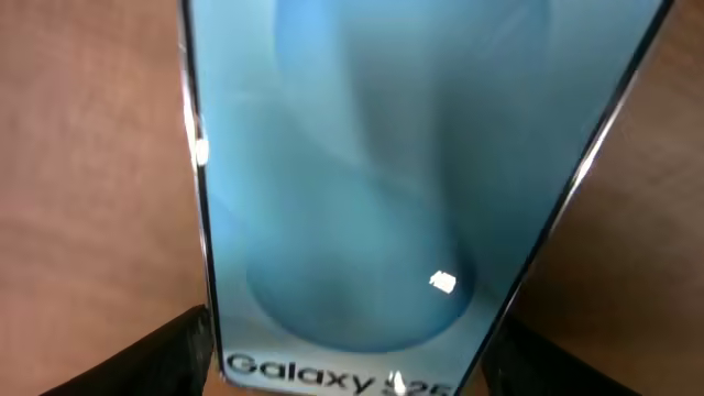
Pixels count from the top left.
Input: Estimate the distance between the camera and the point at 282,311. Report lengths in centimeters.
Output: about 8.1 centimeters
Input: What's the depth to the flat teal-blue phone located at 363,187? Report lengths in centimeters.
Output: about 6.4 centimeters
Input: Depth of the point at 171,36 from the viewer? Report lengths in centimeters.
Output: about 6.3 centimeters
